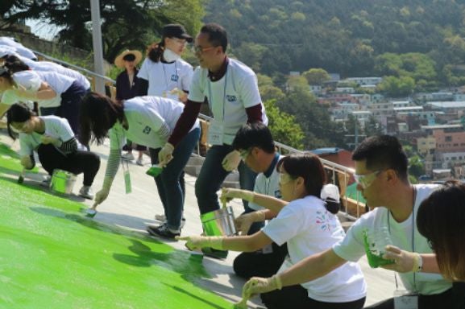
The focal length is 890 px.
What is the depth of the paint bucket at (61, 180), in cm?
890.6
